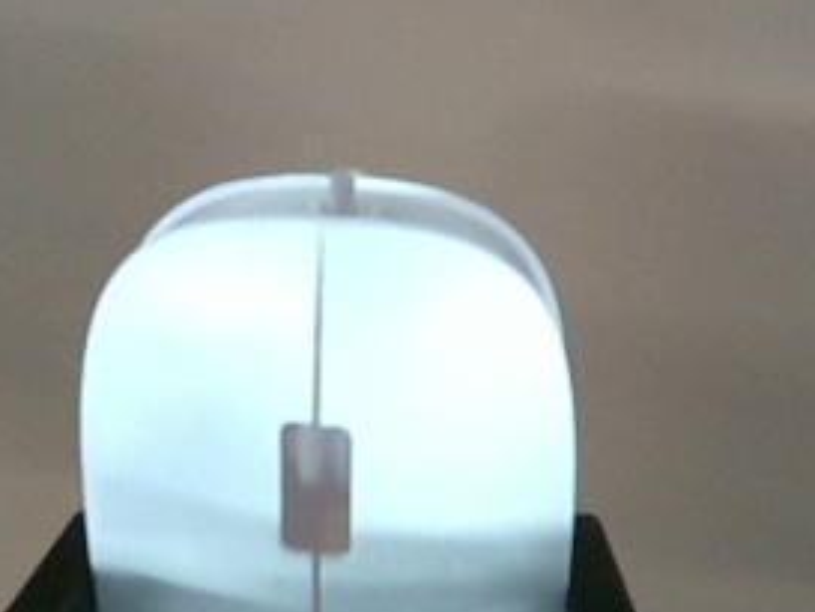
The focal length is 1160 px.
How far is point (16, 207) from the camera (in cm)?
27.7
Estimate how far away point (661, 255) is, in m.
0.27
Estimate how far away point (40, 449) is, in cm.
29.5
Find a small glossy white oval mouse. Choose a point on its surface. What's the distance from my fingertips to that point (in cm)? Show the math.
Where the fingertips would meet: pixel (333, 608), depth ≈ 16.4 cm
Small glossy white oval mouse: pixel (326, 413), depth ≈ 12.3 cm
Ahead = object depth − fingertip depth = 12.3 − 16.4 = -4.1 cm
Right of the fingertips ≈ 0.2 cm
Down from the fingertips ≈ -3.7 cm
Total distance = √(ahead² + right² + down²) = √((-4.1)² + 0.2² + (-3.7)²) = 5.5 cm
